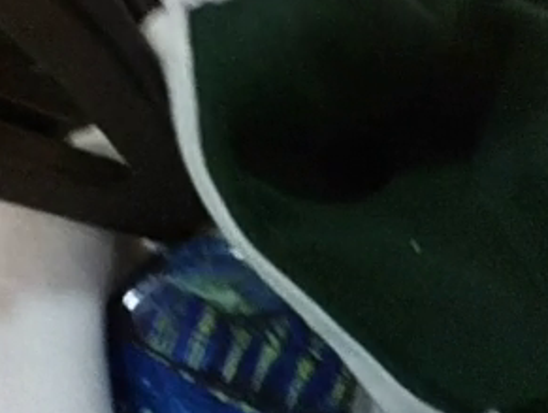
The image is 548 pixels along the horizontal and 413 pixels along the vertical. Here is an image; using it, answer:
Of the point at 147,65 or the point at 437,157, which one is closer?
the point at 147,65

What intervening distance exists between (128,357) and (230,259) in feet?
0.08

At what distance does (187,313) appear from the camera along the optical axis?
105mm

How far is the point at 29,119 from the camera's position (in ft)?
0.34

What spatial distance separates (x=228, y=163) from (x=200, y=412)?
4.1 centimetres

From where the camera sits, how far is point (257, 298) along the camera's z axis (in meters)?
0.10

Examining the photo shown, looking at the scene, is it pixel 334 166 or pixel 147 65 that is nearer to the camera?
pixel 147 65

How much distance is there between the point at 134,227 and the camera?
10.4 cm

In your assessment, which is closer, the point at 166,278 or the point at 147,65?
the point at 147,65

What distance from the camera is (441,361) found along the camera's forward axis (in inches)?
4.05

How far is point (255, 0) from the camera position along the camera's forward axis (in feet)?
0.30

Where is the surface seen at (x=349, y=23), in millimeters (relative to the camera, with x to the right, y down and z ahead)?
(12, -28, 97)

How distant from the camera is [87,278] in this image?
10.8cm

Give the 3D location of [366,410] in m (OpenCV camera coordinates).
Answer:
(0.017, 0.037, 0.113)

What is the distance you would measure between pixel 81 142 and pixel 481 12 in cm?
9.1

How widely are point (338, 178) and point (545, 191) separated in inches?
1.49

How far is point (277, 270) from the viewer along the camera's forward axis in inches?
3.66

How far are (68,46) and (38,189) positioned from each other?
2.8 centimetres

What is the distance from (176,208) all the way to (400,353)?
4.3 cm

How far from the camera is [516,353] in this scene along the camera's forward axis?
0.10m

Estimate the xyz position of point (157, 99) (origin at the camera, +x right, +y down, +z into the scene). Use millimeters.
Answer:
(-16, -15, 88)
